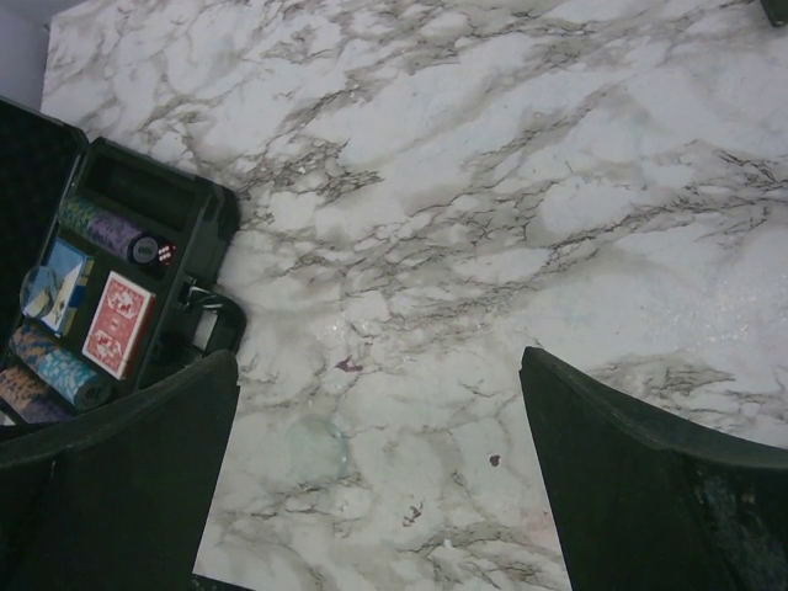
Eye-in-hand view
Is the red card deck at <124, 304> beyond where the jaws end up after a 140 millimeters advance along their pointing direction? yes
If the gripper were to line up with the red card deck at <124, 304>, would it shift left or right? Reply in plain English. Relative to the end effector, the red card deck at <124, 304> falls on the left.
